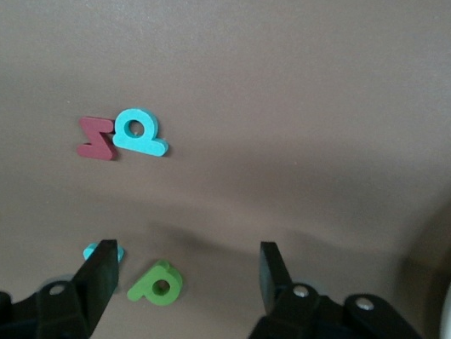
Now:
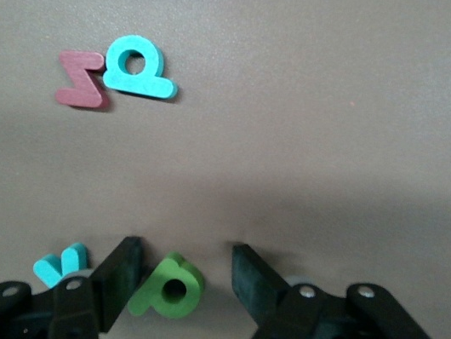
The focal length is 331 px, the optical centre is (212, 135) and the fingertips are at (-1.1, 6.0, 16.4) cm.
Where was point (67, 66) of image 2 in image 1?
[85, 129]
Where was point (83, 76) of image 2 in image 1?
[98, 137]
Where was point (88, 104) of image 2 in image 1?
[102, 157]
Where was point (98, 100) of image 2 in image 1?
[109, 155]
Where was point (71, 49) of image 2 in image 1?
[88, 116]
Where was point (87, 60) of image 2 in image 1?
[100, 125]
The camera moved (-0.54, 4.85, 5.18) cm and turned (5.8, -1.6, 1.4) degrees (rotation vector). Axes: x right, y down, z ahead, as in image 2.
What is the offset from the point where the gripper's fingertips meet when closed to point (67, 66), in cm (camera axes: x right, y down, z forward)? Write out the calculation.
Match in image 1: (85, 129)
Lens distortion: small
Without the rotation = (85, 129) rotated by (-5.8, 1.6, -1.4) degrees = (95, 165)
Disparity in y = 165 - 66 = 99 px
Pixels from centre = 165 - 135 = 30 px
Depth = (focal length * move down - pixels from centre * move ahead) / disparity = (331 * 4.85 - 30 * 5.18) / 99 = (1605.35 - 155.4) / 99 = 1449.95 / 99 = 14.6 cm
Right of the camera = (x - centre x) * depth / focal length = (67 - 212) * 14.6 / 331 = -6.4 cm
Down from the camera = (y - centre y) * depth / focal length = (66 - 135) * 14.6 / 331 = -3.0 cm
From the fingertips = (right, down, depth) - fingertips = (-6.4, -3.0, 14.6) - (-1.1, 6.0, 16.4) = (-5.3, -9.0, -1.8) cm
Would the fingertips close on that exact spot? no
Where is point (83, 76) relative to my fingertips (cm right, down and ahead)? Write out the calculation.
Match in image 1: (98, 137)
Lens distortion: small
Without the rotation = (98, 137) rotated by (-5.8, 1.6, -1.4) degrees = (108, 173)
Disparity in y = 173 - 76 = 97 px
Pixels from centre = 173 - 135 = 38 px
Depth = (focal length * move down - pixels from centre * move ahead) / disparity = (331 * 4.85 - 38 * 5.18) / 97 = (1605.35 - 196.84) / 97 = 1408.51 / 97 = 14.5 cm
Right of the camera = (x - centre x) * depth / focal length = (83 - 212) * 14.5 / 331 = -5.7 cm
Down from the camera = (y - centre y) * depth / focal length = (76 - 135) * 14.5 / 331 = -2.6 cm
From the fingertips = (right, down, depth) - fingertips = (-5.7, -2.6, 14.5) - (-1.1, 6.0, 16.4) = (-4.6, -8.6, -1.9) cm
Would the fingertips close on that exact spot? no
